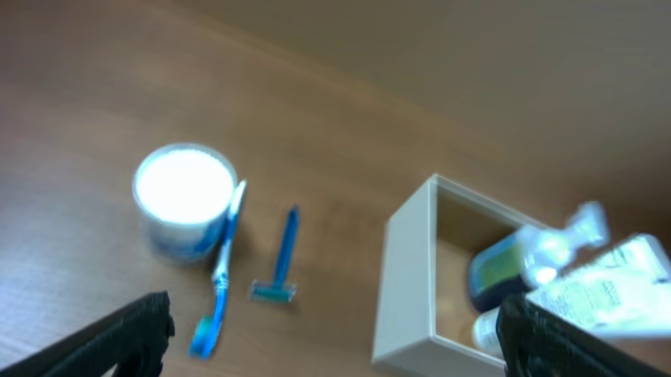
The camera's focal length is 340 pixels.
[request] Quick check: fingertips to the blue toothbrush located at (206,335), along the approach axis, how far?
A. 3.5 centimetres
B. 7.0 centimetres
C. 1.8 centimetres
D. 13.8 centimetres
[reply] D. 13.8 centimetres
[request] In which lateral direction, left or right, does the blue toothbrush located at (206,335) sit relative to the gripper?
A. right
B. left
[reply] B. left
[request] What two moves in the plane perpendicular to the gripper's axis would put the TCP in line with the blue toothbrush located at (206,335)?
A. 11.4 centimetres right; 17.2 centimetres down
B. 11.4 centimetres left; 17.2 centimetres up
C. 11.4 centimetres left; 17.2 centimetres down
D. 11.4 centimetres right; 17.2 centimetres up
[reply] C. 11.4 centimetres left; 17.2 centimetres down
